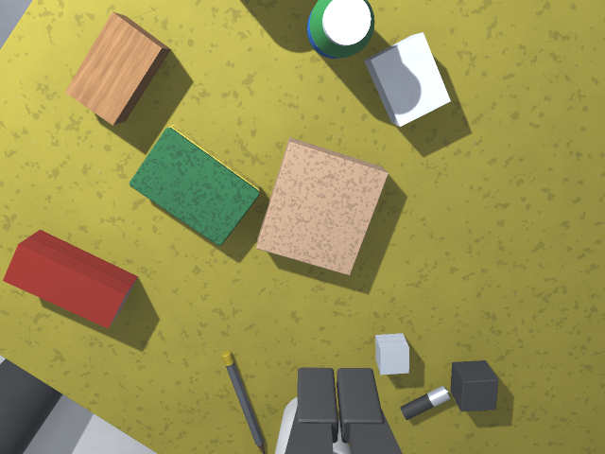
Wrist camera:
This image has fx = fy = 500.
The point at (x=517, y=442) has a depth from the camera of 53.9 cm.
Seen from the camera, the pencil at (x=243, y=399) lies at a depth of 50.0 cm.
The distance from the camera to the block at (x=407, y=79) comes out to 38.6 cm.
In terms of distance to the camera, between the box at (x=320, y=206) and the bottle at (x=340, y=27) the larger belongs to the box.
The z-distance from the camera to the sponge at (x=195, y=184) is 41.6 cm.
The distance from the sponge at (x=195, y=184) to the box at (x=320, y=206) is 10.6 cm.
Of the point at (x=449, y=235) and the point at (x=99, y=2), the one nearer the lens is the point at (x=99, y=2).
The point at (x=324, y=100) has a depth from the camera of 42.3 cm.
